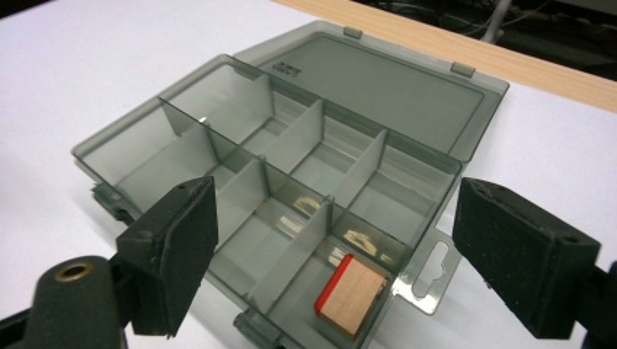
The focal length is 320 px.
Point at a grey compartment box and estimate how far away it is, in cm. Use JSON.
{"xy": [331, 124], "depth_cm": 23.1}
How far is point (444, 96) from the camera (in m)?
0.268
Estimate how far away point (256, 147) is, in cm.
24.2
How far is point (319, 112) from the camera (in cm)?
21.7
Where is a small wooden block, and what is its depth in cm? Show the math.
Pixel: (352, 288)
Edges: (333, 322), (367, 268)
Size in the image = √((367 − 333)² + (322 − 268)²) = 64 px
Physical size ≈ 3.2 cm
Distance = focal length × physical size ÷ size in the image = 320 × 3.2 ÷ 64 = 16.0 cm
